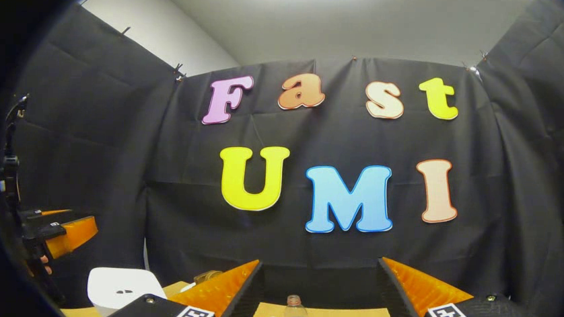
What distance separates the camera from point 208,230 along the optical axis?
0.91 metres

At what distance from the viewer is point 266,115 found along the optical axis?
1037 millimetres

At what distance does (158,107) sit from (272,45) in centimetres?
176.0

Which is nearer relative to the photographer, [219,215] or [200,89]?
[219,215]

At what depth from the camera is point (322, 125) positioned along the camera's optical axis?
3.145ft

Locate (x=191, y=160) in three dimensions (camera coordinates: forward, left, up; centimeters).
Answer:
(102.2, 45.7, -0.4)

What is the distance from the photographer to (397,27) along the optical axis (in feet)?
5.18

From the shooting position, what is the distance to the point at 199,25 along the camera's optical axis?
6.337 feet

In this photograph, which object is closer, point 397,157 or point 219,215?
point 397,157

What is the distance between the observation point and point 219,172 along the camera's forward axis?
0.98 meters

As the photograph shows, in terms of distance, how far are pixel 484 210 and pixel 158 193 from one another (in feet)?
5.03

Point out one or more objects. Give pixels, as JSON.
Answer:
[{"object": "rice cooker", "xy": [122, 289]}]

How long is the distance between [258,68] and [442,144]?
41.88 inches

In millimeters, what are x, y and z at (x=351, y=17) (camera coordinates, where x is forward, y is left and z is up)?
(1633, -597, 1613)

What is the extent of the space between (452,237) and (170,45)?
102.44 inches

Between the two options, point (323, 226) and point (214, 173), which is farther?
point (214, 173)

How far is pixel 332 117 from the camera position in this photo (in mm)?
958

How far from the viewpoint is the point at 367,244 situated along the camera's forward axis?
28.97 inches
